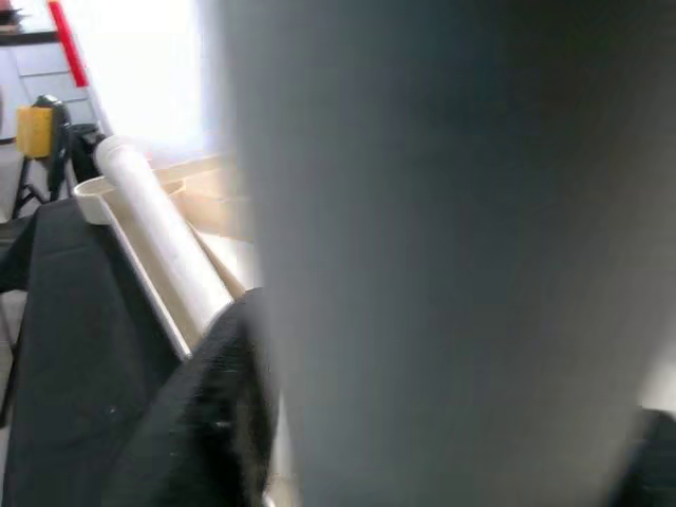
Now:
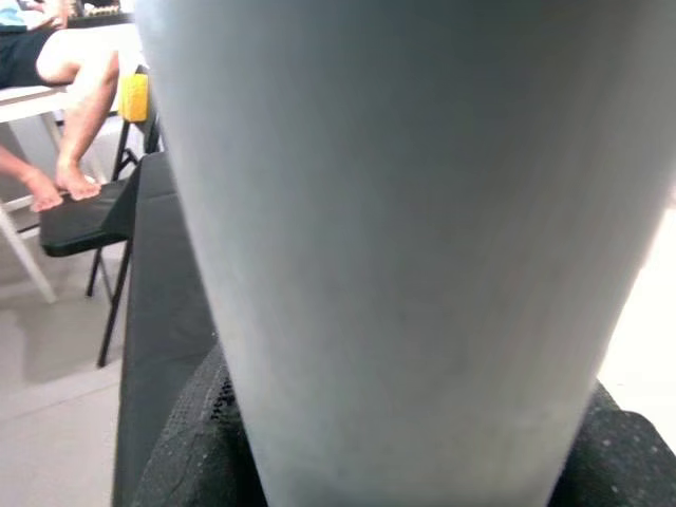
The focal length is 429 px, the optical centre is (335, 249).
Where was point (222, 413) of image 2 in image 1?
on the gripper
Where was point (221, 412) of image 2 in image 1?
on the gripper
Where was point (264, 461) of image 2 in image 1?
out of view
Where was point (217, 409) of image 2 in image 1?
on the gripper
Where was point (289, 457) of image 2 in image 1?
out of view
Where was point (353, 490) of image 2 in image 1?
out of view
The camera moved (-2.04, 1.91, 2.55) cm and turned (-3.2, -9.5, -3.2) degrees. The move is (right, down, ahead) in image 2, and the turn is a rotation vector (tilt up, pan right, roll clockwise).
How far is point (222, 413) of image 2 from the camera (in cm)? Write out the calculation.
Same point in image 1: it moves with the camera, so can't triangulate
Depth ≈ 6.4 cm
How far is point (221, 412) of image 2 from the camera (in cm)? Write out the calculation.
Same point in image 1: it moves with the camera, so can't triangulate
Depth ≈ 6.4 cm
